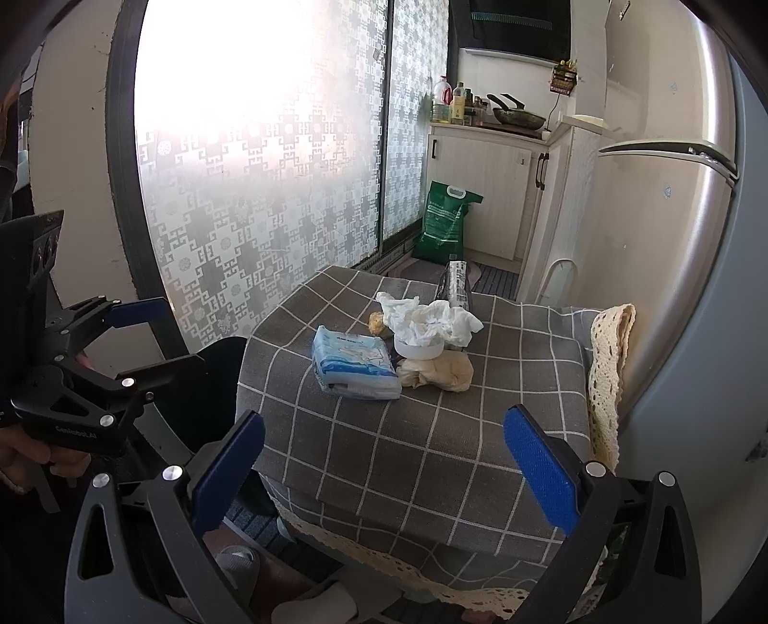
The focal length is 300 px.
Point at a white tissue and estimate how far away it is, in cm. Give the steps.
Location: (414, 323)
Endpoints: (383, 317), (479, 330)
Span in the image = √((479 − 383)² + (330 − 317)²) = 97 px
True span ≈ 7.6 cm
Depth = focal length × true span / span in the image = 300 × 7.6 / 97 = 23.5 cm
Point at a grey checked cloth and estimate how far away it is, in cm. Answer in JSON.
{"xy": [417, 477], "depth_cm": 16.8}
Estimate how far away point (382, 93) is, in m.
0.849
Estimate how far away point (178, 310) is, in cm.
49.3
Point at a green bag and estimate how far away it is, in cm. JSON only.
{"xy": [441, 239], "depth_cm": 141.6}
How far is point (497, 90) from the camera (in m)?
1.300
